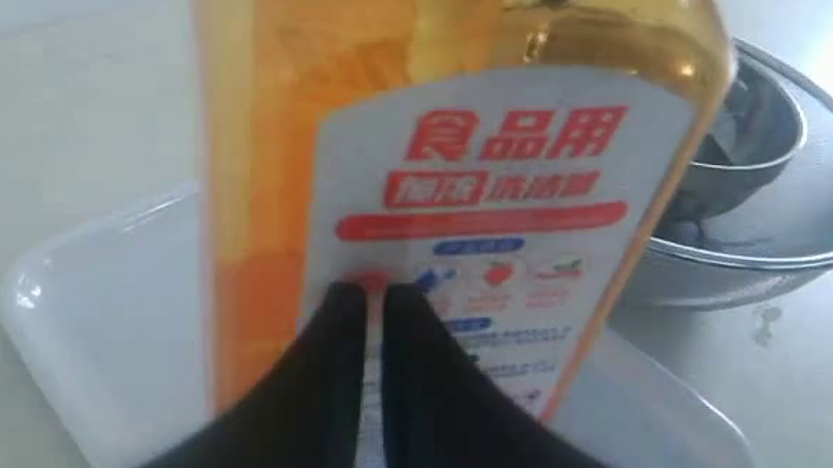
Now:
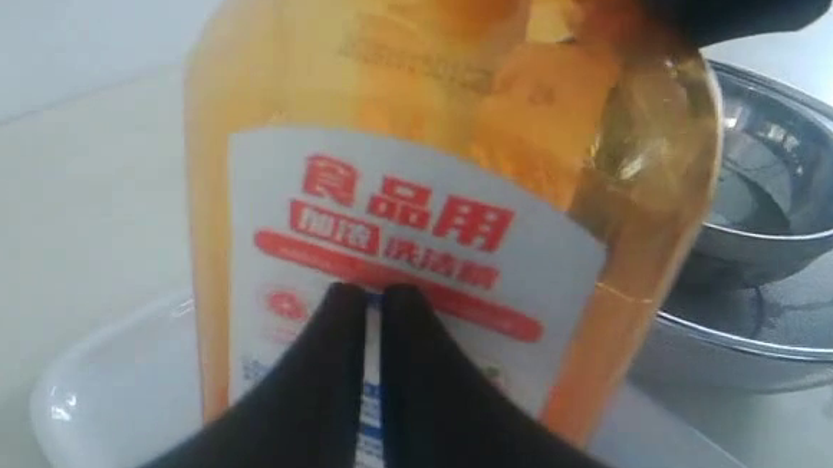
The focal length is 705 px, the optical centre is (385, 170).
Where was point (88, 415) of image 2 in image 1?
[51, 313]
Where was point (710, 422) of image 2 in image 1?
[647, 339]
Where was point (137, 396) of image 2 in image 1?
[99, 298]
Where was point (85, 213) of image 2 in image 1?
[51, 133]
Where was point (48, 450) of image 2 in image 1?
[10, 342]
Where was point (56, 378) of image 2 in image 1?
[20, 278]
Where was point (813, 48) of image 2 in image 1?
[769, 19]
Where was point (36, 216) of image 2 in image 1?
[2, 133]
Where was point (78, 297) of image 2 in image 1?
[42, 209]
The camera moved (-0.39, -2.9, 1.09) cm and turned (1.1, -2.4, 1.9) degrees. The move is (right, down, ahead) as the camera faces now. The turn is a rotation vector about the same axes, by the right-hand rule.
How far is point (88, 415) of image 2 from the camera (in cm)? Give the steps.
Match in image 1: (51, 313)
Lens distortion: small
With the camera's turn undone = (51, 313) rotated by (-1.1, 2.4, -1.9) degrees = (90, 335)
Parallax in y = 335 - 415 = -80 px
Pixels from centre = 335 - 170 = 165 px
Depth = (focal length * move down - pixels from centre * move ahead) / parallax = (705 * (-2.9) - 165 * 1.09) / (-80) = (-2044.5 - 179.85) / (-80) = -2224.35 / (-80) = 27.8 cm
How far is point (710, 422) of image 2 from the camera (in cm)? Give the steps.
Match in image 1: (647, 339)
Lens distortion: small
With the camera's turn undone = (647, 339) rotated by (-1.1, 2.4, -1.9) degrees = (688, 347)
Parallax in y = 347 - 422 = -75 px
Pixels from centre = 347 - 170 = 177 px
Depth = (focal length * move down - pixels from centre * move ahead) / parallax = (705 * (-2.9) - 177 * 1.09) / (-75) = (-2044.5 - 192.93) / (-75) = -2237.43 / (-75) = 29.8 cm
